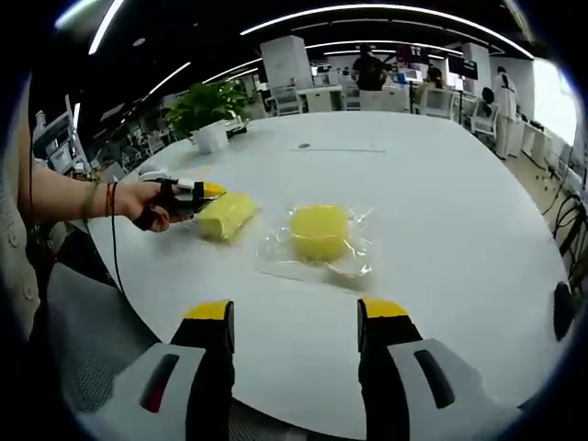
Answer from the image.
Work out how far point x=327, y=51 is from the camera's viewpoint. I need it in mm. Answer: It's 4150mm away.
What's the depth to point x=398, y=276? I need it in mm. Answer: 204mm, roughly.
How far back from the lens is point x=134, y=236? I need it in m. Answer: Roughly 0.397m from the viewpoint.
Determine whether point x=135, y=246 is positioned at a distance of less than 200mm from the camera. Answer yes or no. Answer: no
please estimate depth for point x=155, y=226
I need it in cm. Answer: Estimated at 28.3cm.
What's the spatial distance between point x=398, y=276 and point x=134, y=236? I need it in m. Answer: It's about 0.597m.
